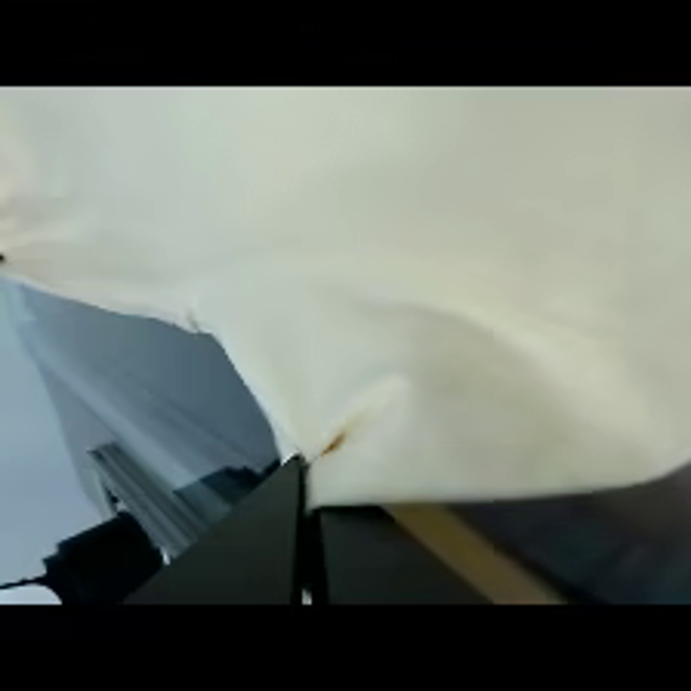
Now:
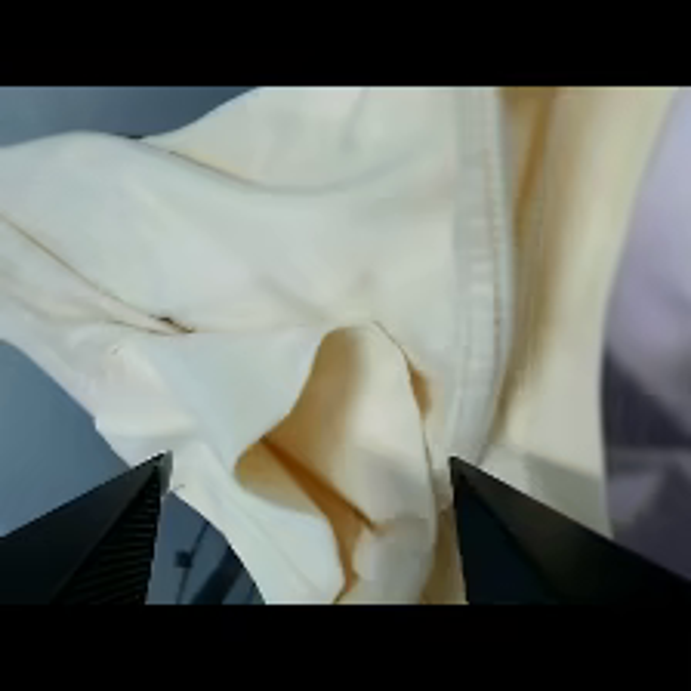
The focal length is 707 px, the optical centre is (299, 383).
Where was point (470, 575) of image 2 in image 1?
on the gripper
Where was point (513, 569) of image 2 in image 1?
on the gripper
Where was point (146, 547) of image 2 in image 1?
on the gripper
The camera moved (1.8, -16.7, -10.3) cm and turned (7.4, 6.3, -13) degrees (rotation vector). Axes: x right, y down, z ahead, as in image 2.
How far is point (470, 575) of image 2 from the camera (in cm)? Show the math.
Match in image 1: it moves with the camera, so can't triangulate
Estimated depth: about 18.1 cm
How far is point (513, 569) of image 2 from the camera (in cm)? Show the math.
Match in image 1: it moves with the camera, so can't triangulate
Estimated depth: about 15.1 cm
